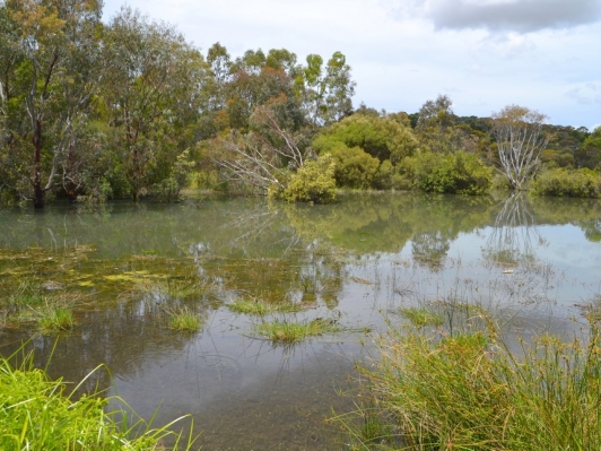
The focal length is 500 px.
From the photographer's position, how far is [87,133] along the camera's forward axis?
2020 centimetres

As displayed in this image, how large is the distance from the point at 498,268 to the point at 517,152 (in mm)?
32576

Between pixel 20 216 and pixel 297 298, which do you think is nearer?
pixel 297 298

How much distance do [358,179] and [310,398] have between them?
29208 mm

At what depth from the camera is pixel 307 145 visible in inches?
1250

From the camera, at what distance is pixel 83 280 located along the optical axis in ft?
26.4

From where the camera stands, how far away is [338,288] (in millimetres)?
8003

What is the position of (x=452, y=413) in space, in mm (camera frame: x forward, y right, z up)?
(2937, 899, -1109)

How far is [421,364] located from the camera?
3.21 m

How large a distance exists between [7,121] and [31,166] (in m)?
1.80

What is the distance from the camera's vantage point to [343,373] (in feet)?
15.6

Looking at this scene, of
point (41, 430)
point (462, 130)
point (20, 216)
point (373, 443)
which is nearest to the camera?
point (41, 430)

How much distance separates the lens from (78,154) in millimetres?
20271

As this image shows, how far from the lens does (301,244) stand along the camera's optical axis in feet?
40.3

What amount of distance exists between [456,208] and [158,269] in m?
16.9

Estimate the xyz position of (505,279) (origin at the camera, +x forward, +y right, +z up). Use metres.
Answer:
(8.79, 3.63, -0.96)

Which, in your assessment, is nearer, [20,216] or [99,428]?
[99,428]

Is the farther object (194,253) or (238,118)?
(238,118)

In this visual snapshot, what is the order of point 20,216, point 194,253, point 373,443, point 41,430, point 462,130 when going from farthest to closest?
point 462,130 → point 20,216 → point 194,253 → point 373,443 → point 41,430

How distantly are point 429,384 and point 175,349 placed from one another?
3.08 meters

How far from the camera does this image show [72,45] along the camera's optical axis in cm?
1798

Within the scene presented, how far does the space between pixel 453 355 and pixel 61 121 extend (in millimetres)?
20218

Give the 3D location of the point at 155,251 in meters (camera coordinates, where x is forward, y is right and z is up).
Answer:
(10.92, -3.17, -0.57)
